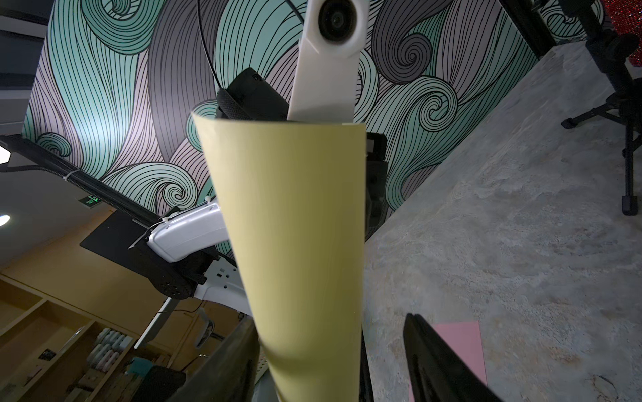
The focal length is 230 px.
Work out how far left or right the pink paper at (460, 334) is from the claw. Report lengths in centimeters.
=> 20.0 cm right
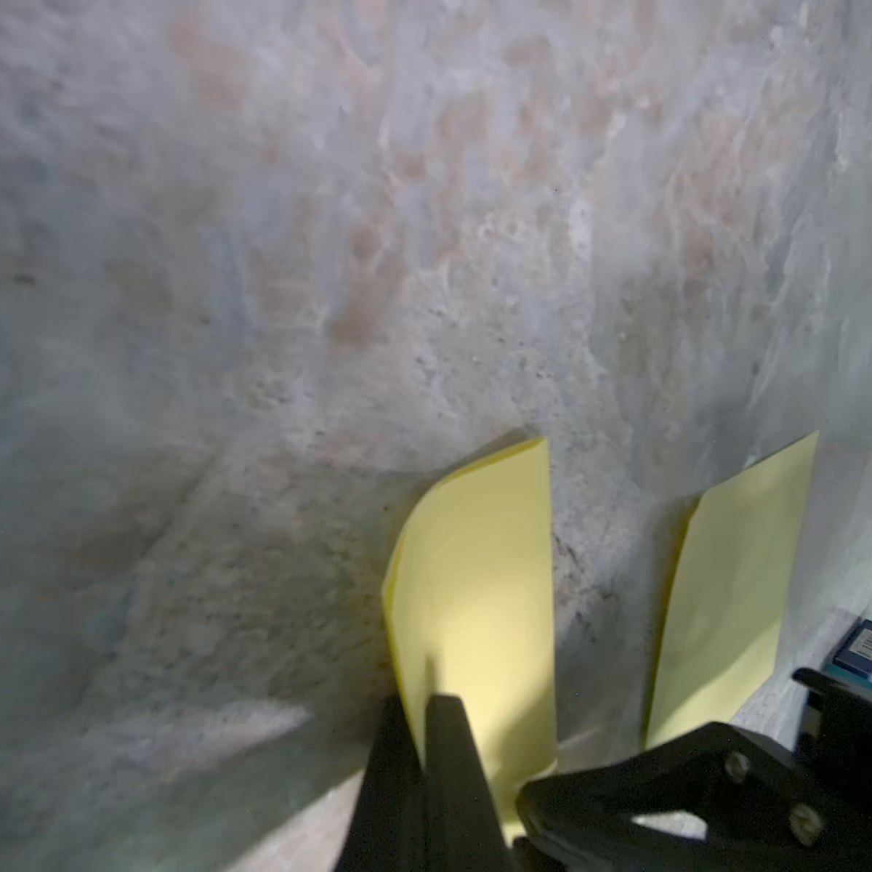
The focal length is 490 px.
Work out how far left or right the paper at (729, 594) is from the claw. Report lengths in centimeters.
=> 11.8 cm right
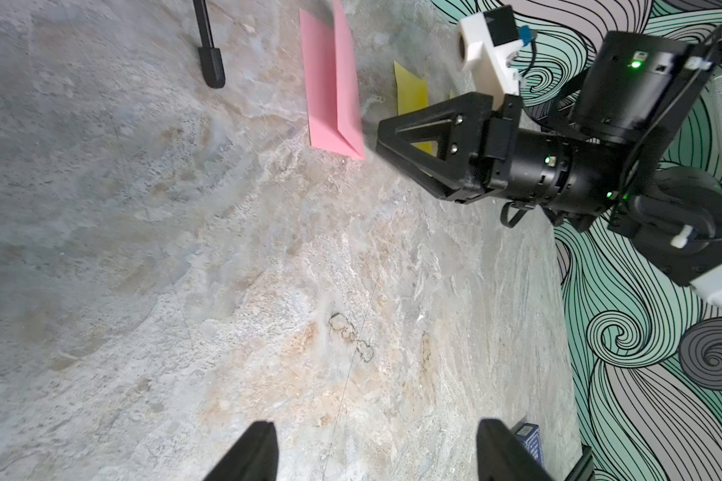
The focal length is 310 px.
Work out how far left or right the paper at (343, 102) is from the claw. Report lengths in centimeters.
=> 3.0 cm left
